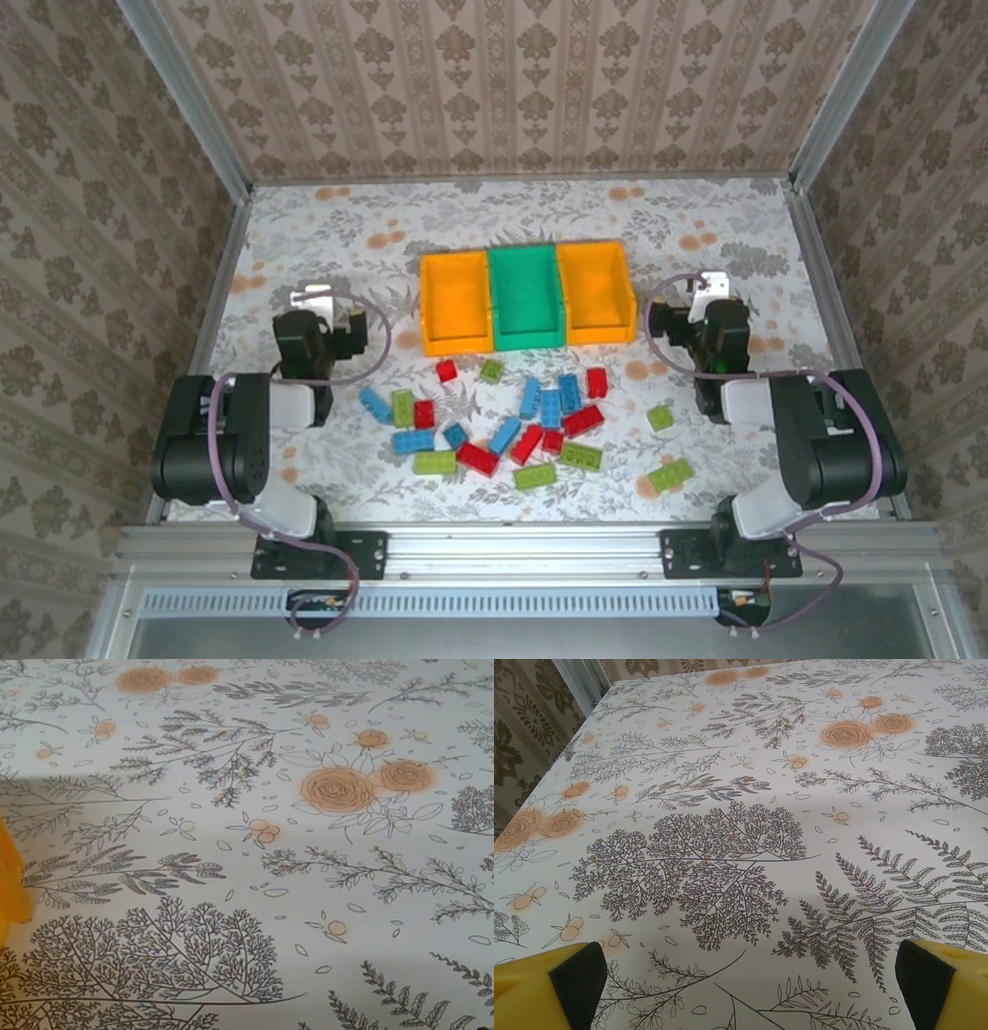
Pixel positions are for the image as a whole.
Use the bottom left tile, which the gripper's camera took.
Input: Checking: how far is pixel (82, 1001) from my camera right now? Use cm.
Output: 18.4 centimeters
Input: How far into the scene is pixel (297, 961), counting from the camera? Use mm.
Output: 197 millimeters
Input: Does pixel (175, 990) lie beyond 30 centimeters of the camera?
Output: Nope
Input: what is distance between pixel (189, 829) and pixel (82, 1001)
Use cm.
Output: 10.2 centimeters
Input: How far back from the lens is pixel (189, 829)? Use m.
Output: 0.251 meters
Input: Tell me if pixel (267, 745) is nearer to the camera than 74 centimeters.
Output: Yep
